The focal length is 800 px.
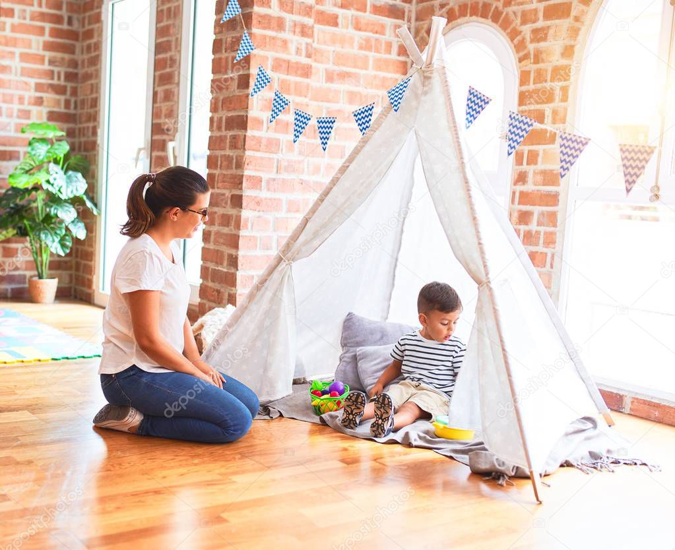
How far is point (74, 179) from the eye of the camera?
5.46m

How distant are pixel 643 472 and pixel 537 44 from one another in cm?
206

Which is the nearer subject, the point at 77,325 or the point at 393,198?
the point at 393,198

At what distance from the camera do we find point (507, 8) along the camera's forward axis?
3936 mm

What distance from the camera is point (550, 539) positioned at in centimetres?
214

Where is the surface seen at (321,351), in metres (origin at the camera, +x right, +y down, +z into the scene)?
(-0.08, 0.35, 3.67)

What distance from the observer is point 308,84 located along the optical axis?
13.4 feet

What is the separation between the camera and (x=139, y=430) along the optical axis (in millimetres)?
2814

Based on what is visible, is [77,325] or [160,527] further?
[77,325]

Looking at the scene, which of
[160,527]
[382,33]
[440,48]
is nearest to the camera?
[160,527]

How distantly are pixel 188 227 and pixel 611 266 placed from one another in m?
1.96

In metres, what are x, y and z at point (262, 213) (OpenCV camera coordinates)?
(-0.38, -0.31, 4.01)

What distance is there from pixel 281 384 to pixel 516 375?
3.42ft

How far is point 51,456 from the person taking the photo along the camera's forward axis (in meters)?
2.54

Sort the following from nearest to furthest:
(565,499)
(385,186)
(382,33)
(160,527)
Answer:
(160,527) < (565,499) < (385,186) < (382,33)

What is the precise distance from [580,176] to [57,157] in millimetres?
3598

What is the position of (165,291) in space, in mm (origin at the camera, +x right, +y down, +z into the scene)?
(-589, 58, 2758)

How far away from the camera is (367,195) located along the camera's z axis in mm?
3162

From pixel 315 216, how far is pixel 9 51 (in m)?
3.51

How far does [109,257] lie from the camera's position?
568 centimetres

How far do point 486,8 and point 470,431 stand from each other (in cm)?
222

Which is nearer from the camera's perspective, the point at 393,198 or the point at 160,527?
the point at 160,527

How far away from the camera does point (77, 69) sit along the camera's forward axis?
5.98 meters
